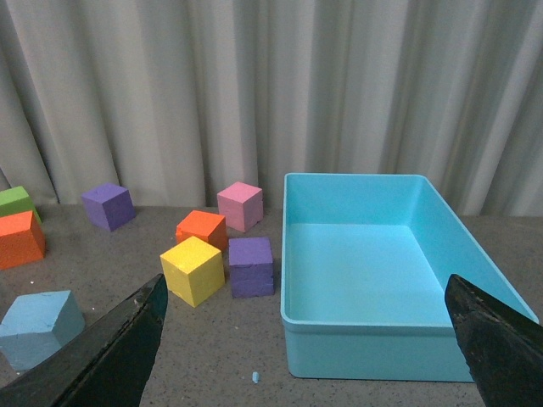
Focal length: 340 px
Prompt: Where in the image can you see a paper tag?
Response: I can't spot any paper tag.

